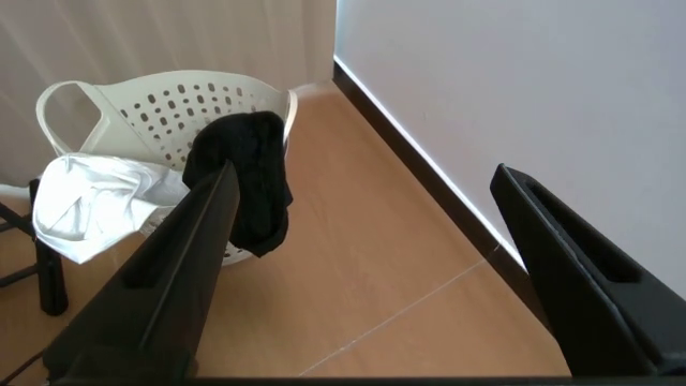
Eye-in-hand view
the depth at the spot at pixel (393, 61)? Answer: About 36.9 inches.
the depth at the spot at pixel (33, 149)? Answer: About 36.6 inches.
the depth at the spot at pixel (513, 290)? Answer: About 33.9 inches.
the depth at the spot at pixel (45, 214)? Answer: About 21.4 inches.
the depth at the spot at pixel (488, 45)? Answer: About 26.0 inches.
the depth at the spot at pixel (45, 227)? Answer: About 21.3 inches.
